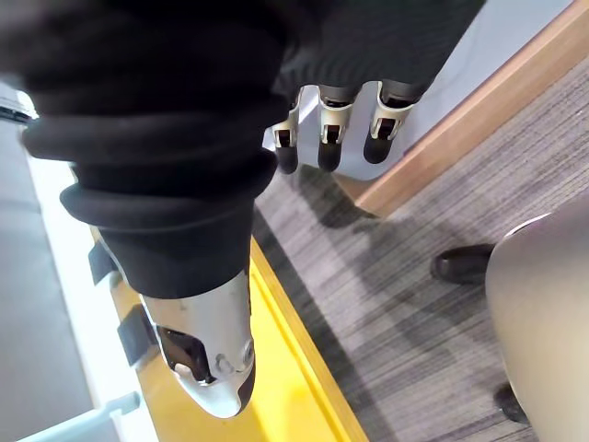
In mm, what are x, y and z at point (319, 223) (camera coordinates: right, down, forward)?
(78, -17, 701)

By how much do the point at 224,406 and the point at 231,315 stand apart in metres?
0.039

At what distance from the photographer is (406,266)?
59.7 centimetres

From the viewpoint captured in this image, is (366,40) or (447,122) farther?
(447,122)

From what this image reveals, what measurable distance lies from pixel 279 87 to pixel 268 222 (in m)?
0.718

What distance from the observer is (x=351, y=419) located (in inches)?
18.19

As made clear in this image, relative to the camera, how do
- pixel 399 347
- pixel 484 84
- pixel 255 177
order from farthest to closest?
pixel 399 347 → pixel 484 84 → pixel 255 177

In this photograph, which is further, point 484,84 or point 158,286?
point 484,84

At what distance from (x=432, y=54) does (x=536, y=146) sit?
591mm

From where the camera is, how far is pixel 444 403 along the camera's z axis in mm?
547

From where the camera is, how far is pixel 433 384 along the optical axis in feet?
1.835

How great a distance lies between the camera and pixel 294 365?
48.2 centimetres

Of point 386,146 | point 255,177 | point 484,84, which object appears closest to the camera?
point 255,177

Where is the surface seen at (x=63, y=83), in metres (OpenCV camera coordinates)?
(-0.034, -0.022, 0.042)

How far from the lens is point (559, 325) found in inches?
5.19

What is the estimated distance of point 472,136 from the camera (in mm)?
486

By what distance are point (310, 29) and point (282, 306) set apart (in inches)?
19.99

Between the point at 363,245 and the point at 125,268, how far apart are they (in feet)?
2.026

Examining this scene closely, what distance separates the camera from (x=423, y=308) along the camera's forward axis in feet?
1.890

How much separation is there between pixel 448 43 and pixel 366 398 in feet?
2.302

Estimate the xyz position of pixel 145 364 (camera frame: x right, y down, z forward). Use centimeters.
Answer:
(-32.7, 30.7, 64.2)

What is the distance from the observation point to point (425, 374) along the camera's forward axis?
567 mm

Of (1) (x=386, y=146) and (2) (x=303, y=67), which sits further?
(1) (x=386, y=146)
